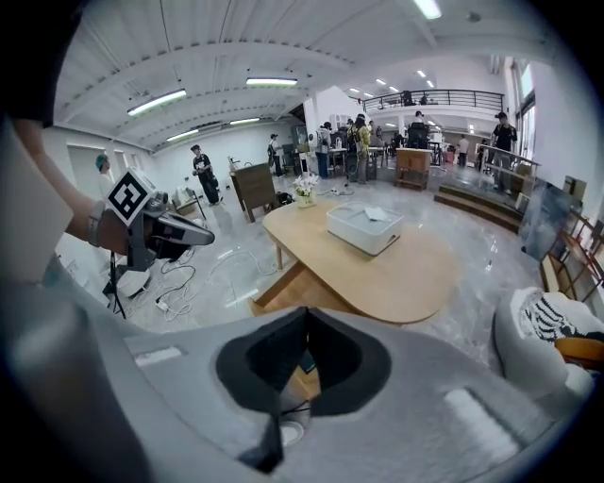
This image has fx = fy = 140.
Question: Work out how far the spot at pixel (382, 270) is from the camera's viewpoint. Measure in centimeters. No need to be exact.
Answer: Its depth is about 41 cm.

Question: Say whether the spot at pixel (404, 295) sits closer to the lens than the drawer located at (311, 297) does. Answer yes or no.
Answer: Yes

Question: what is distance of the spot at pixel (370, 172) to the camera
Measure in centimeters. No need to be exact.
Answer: Approximately 327 cm.

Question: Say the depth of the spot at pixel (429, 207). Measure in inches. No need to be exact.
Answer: Approximately 68 in.

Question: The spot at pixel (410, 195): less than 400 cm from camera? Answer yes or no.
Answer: Yes

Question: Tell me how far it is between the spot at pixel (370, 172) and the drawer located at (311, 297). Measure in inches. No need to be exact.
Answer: Just about 146 in.

